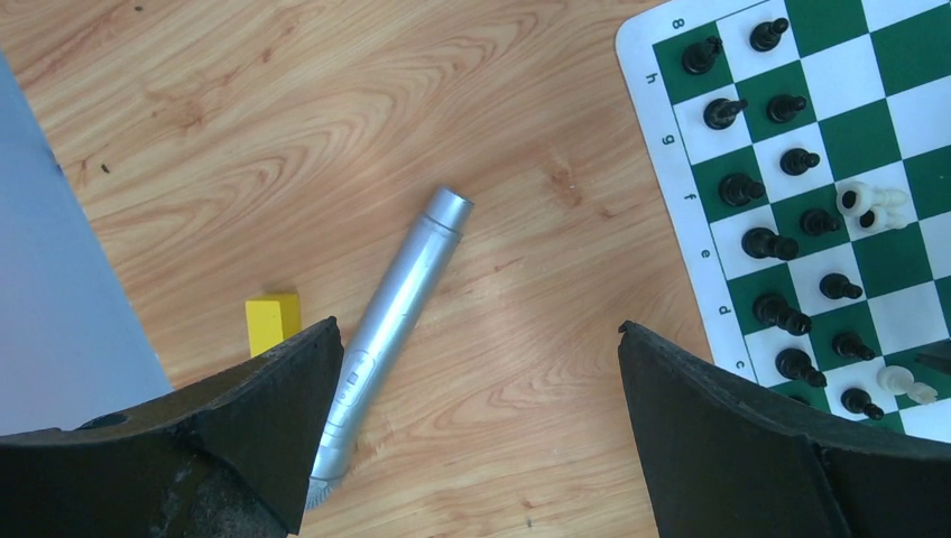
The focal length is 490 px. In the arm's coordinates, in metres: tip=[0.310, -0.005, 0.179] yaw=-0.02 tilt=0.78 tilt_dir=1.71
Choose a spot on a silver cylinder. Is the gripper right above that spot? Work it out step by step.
Silver cylinder: at (417, 268)
Where the gripper would land: (520, 270)
Offset right in the picture ≈ -0.060 m
Offset up in the picture ≈ 0.003 m
Picture right, in the arm's axes = (cos(yaw), sin(yaw)) = (cos(-0.02), sin(-0.02)) = (1.000, -0.020)
Picture up, in the arm's axes = (-sin(yaw), cos(yaw)) = (0.020, 1.000)
Move = offset right · picture right + offset up · picture up = -0.060 · (1.000, -0.020) + 0.003 · (0.020, 1.000) = (-0.060, 0.004) m
Goal = tip + move = (0.310, -0.005) + (-0.060, 0.004) = (0.250, -0.001) m
Distance to move = √((-0.060)² + 0.004²) = 0.060 m
Lined up (within 0.02 m)? 0.060 ≥ 0.02, so no
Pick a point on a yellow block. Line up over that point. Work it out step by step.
Yellow block: at (271, 311)
Where the gripper would land: (520, 270)
Offset right in the picture ≈ -0.157 m
Offset up in the picture ≈ -0.029 m
Picture right, in the arm's axes = (cos(yaw), sin(yaw)) = (cos(-0.02), sin(-0.02)) = (1.000, -0.020)
Picture up, in the arm's axes = (-sin(yaw), cos(yaw)) = (0.020, 1.000)
Move = offset right · picture right + offset up · picture up = -0.157 · (1.000, -0.020) + (-0.029) · (0.020, 1.000) = (-0.158, -0.026) m
Goal = tip + move = (0.310, -0.005) + (-0.158, -0.026) = (0.152, -0.031) m
Distance to move = √((-0.158)² + (-0.026)²) = 0.160 m
Lined up before moving (within 0.02 m)? 0.160 ≥ 0.02, so no
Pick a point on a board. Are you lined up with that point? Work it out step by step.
Board: at (860, 58)
Where the gripper would land: (520, 270)
Offset right in the picture ≈ 0.189 m
Offset up in the picture ≈ 0.127 m
Picture right, in the arm's axes = (cos(yaw), sin(yaw)) = (cos(-0.02), sin(-0.02)) = (1.000, -0.020)
Picture up, in the arm's axes = (-sin(yaw), cos(yaw)) = (0.020, 1.000)
Move = offset right · picture right + offset up · picture up = 0.189 · (1.000, -0.020) + 0.127 · (0.020, 1.000) = (0.192, 0.123) m
Goal = tip + move = (0.310, -0.005) + (0.192, 0.123) = (0.502, 0.118) m
Distance to move = √(0.192² + 0.123²) = 0.228 m
Lined up (within 0.02 m)? 0.228 ≥ 0.02, so no
